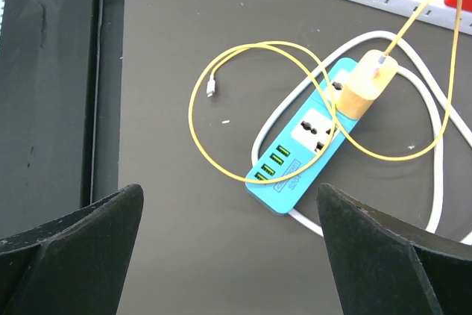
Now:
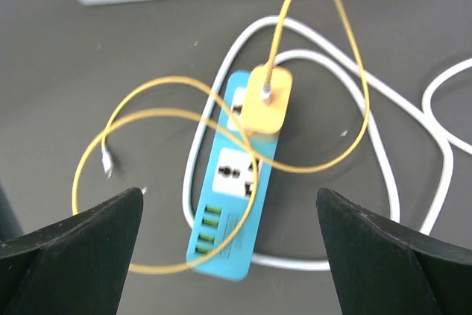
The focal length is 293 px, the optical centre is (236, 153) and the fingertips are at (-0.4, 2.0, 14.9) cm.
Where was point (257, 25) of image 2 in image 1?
[374, 34]
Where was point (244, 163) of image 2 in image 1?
[324, 127]
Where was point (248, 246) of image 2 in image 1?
[299, 191]
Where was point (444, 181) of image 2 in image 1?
out of view
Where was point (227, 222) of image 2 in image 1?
[291, 165]
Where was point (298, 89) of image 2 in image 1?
[386, 96]
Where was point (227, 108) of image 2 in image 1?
[328, 80]
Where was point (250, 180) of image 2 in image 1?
[323, 142]
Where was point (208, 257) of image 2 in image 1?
[264, 182]
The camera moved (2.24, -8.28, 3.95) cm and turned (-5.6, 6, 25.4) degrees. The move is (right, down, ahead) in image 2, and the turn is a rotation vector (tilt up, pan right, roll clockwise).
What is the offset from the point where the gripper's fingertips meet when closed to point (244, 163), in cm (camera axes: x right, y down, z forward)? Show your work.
In image 1: (324, 127)
Lens distortion: small
With the camera's turn undone = (324, 127) rotated by (5.6, -6, -25.4) degrees = (268, 71)
Shift in y = 71 − 163 = -92 px
Pixels from centre = 71 − 153 = -82 px
Depth = (focal length × move down − pixels from centre × move ahead) / shift = (293 × (-8.28) − (-82) × 3.95) / (-92) = (-2426.04 − (-323.9)) / (-92) = -2102.14 / (-92) = 22.8 cm
Right of the camera = (x − centre x) × depth / focal length = (244 − 236) × 22.8 / 293 = 0.6 cm
Down from the camera = (y − centre y) × depth / focal length = (163 − 153) × 22.8 / 293 = 0.8 cm
Offset = (right, down, depth) − fingertips = (0.6, 0.8, 22.8) − (-0.4, 2.0, 14.9) = (1.0, -1.2, 7.9) cm
Is that point where the fingertips would close? no
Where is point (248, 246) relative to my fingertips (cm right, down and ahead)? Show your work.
In image 1: (299, 191)
Lens distortion: small
With the camera's turn undone = (299, 191) rotated by (5.6, -6, -25.4) degrees = (272, 139)
Shift in y = 139 − 246 = -107 px
Pixels from centre = 139 − 153 = -14 px
Depth = (focal length × move down − pixels from centre × move ahead) / shift = (293 × (-8.28) − (-14) × 3.95) / (-107) = (-2426.04 − (-55.3)) / (-107) = -2370.74 / (-107) = 22.2 cm
Right of the camera = (x − centre x) × depth / focal length = (248 − 236) × 22.2 / 293 = 0.9 cm
Down from the camera = (y − centre y) × depth / focal length = (246 − 153) × 22.2 / 293 = 7.0 cm
Offset = (right, down, depth) − fingertips = (0.9, 7.0, 22.2) − (-0.4, 2.0, 14.9) = (1.3, 5.0, 7.3) cm
Is that point where the fingertips would close? no
